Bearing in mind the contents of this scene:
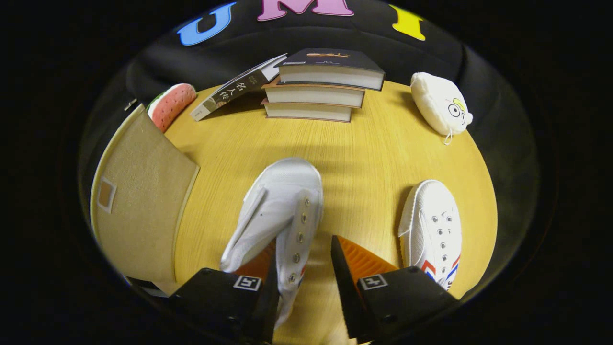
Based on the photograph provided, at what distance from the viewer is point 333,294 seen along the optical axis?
129 millimetres

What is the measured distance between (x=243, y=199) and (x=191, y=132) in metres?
0.32

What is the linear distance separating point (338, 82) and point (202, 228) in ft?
1.09

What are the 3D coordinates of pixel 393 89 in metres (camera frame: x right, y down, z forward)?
(0.261, -0.321, 0.364)

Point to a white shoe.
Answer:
(282,211)

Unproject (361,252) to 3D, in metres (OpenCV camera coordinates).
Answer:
(0.041, 0.068, 0.109)

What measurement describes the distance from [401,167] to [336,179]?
0.10 meters

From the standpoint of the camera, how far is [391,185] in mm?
196

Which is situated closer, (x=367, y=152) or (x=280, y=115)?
(x=367, y=152)

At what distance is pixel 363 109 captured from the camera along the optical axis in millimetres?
294

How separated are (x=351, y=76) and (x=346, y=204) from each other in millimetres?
216

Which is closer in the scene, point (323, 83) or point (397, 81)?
point (323, 83)

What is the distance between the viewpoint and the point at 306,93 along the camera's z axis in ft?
0.74

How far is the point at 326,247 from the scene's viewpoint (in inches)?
6.46

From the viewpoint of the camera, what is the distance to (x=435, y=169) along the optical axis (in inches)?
7.91

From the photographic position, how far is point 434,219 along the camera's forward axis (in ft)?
0.45

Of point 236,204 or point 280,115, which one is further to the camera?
point 280,115

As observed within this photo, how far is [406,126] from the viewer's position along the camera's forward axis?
0.852 feet
